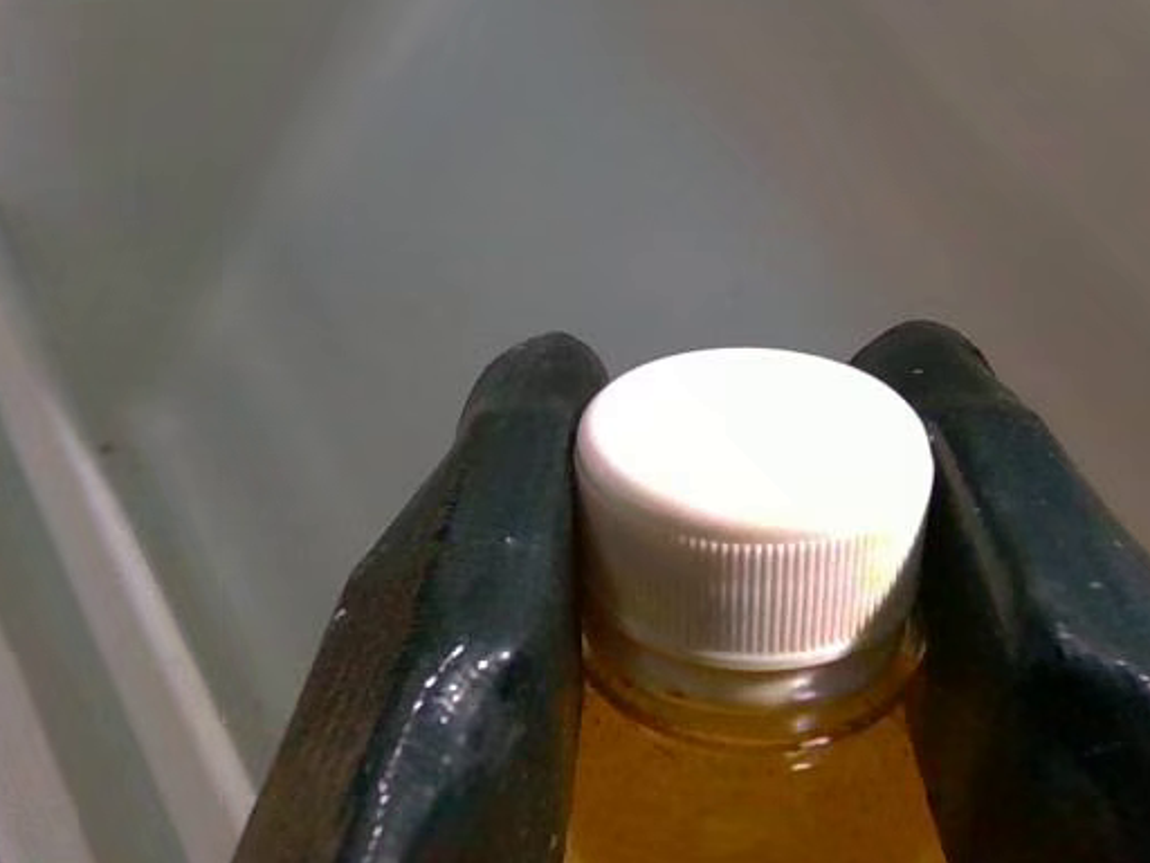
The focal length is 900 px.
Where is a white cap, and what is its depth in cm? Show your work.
Location: (755, 484)
Opposite edges: (582, 509), (924, 509)
Size in the image = 924 - 582 = 342 px
Actual size ≈ 2.5 cm
Distance = focal length · actual size / size in the image = 900 · 2.5 / 342 = 6.6 cm
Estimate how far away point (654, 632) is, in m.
0.064
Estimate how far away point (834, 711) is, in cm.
6.5
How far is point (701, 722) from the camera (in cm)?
6.5
